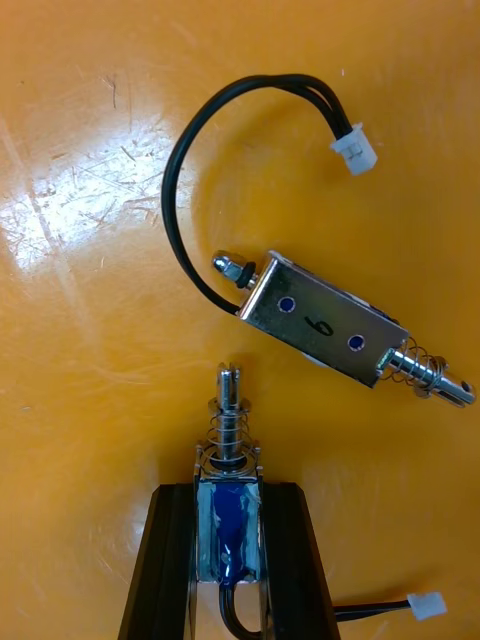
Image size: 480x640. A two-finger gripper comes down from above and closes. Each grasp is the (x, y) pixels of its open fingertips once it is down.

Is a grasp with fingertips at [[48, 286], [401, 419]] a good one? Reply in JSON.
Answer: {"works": false, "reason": "slips"}

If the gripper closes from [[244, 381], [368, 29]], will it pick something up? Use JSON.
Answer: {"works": true}

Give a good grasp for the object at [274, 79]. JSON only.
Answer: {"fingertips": [[265, 384], [343, 27]]}

